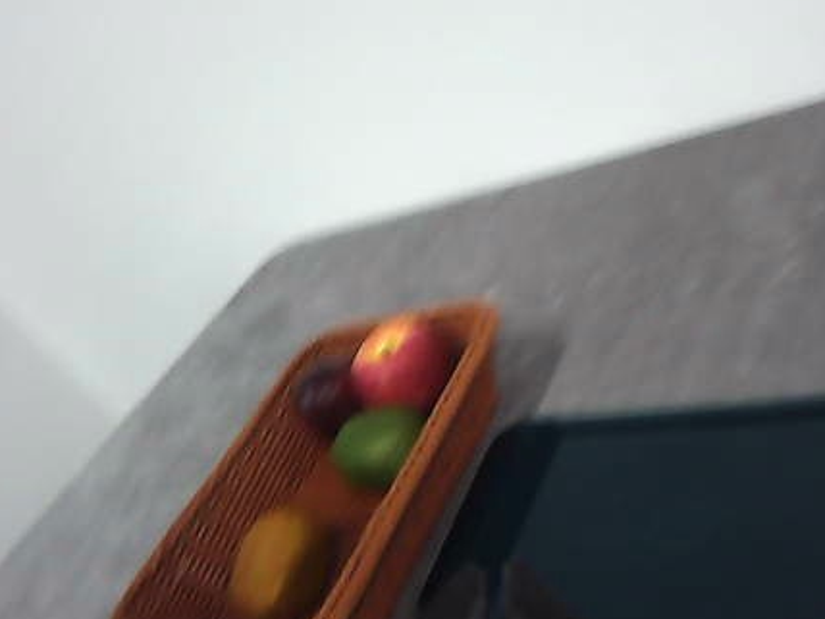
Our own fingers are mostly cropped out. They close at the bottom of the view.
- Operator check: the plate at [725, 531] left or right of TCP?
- Confirmed: right.
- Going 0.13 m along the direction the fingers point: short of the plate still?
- yes
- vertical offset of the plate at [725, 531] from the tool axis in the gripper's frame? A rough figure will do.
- It's 0.16 m down in the gripper's frame.
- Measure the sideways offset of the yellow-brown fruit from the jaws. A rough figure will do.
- It's 0.12 m left.
